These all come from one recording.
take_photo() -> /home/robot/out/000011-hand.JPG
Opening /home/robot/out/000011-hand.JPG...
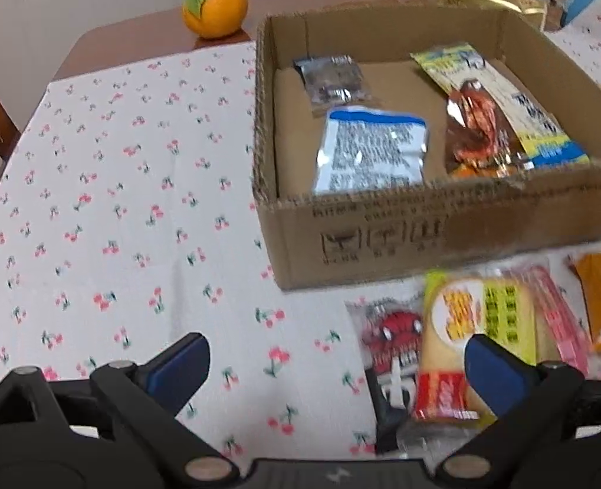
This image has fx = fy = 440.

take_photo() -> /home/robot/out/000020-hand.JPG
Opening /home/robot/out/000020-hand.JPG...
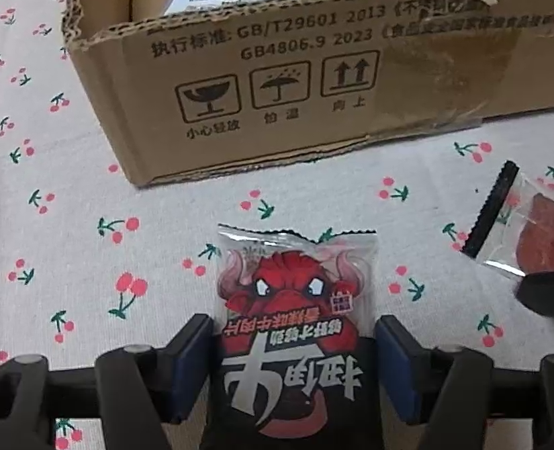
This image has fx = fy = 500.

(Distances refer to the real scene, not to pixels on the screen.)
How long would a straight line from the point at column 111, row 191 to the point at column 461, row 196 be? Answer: about 141 millimeters
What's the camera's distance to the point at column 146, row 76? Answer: about 143 millimeters
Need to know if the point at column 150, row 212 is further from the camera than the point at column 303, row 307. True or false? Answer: true
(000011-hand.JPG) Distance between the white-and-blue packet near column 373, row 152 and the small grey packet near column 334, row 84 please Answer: about 92 millimeters
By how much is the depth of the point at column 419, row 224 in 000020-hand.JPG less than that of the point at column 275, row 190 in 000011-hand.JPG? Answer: 80 millimeters
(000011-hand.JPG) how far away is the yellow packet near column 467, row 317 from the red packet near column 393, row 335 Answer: about 41 millimeters
